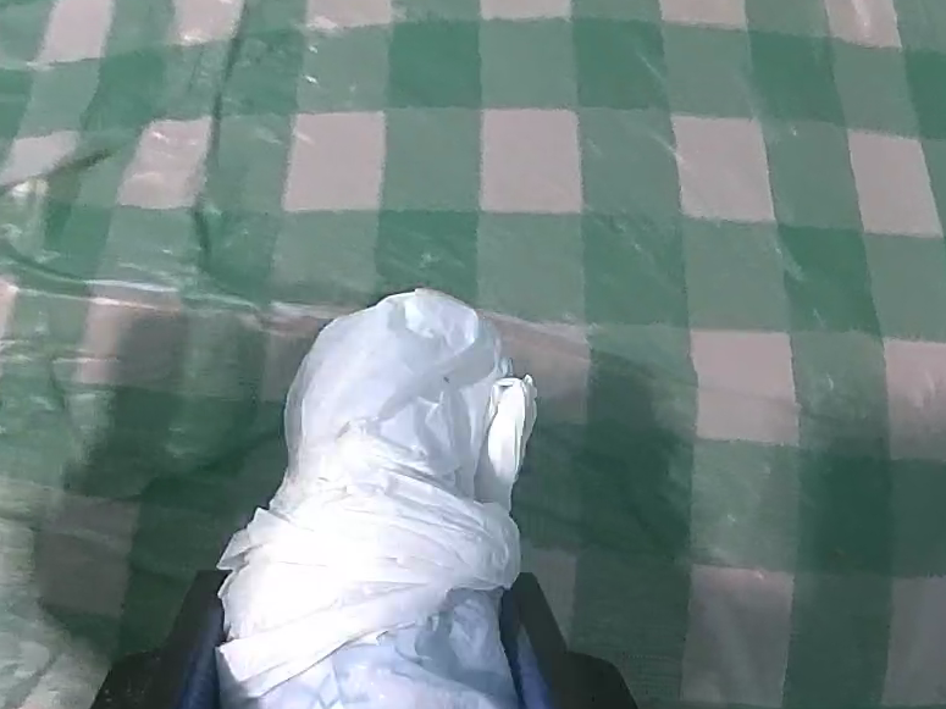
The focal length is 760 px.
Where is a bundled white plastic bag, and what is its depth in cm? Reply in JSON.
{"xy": [365, 675], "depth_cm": 8.7}
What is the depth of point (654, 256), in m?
0.200
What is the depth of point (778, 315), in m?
0.188
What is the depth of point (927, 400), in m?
0.171
